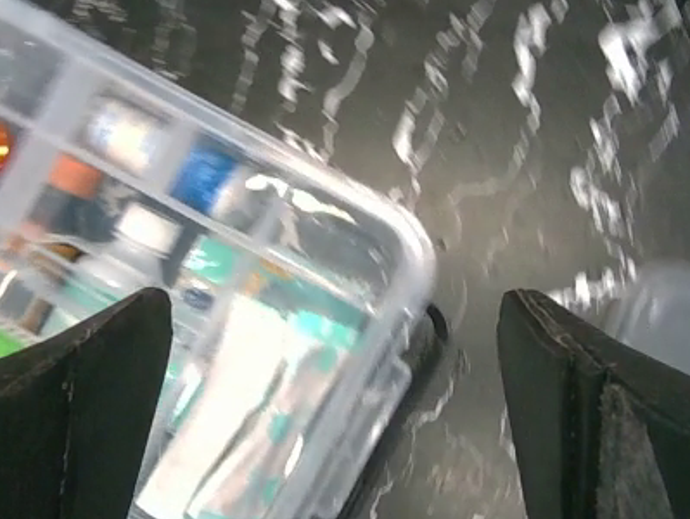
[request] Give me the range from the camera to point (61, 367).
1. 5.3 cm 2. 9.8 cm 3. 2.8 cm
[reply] 2.
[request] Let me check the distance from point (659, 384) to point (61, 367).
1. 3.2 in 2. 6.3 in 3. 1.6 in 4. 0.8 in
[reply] 1.
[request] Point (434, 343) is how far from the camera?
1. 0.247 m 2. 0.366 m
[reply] 2.
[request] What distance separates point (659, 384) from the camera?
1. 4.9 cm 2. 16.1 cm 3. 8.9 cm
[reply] 3.
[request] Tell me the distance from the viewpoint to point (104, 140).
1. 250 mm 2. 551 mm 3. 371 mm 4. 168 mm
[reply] 1.
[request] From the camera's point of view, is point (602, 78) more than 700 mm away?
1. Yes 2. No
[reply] 2.
